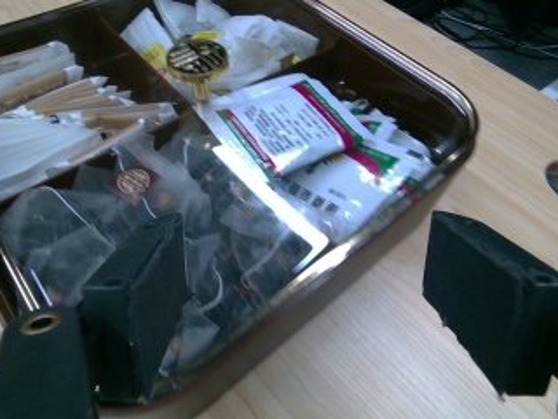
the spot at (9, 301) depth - 144 mm
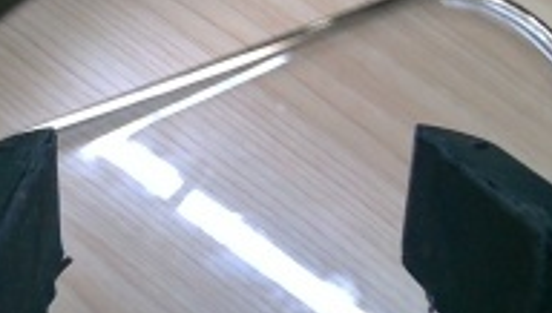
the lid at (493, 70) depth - 234 mm
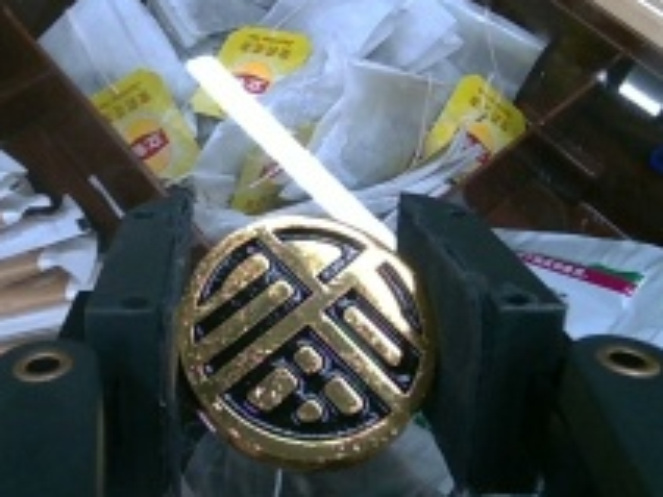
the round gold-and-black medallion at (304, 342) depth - 82 mm
